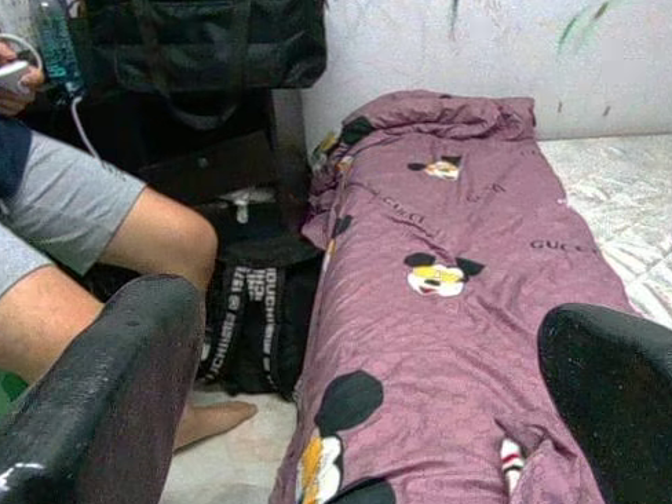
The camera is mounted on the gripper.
If I'm looking through this camera, how far away is the spot at pixel (371,143)?
1390 mm.
If I'm looking through this camera, how far away is the spot at pixel (299,198)?
1357 mm.
If I'm looking through this camera, how far away is the spot at pixel (512,18)?
1371 mm.
If I'm looking through this camera, how far away is the spot at pixel (87,160)?
880 mm.
If I'm looking through this camera, how far away is the spot at pixel (433,313)?
764 mm.
If I'm looking through this camera, how far away is the spot at pixel (481,223)?
987 mm.
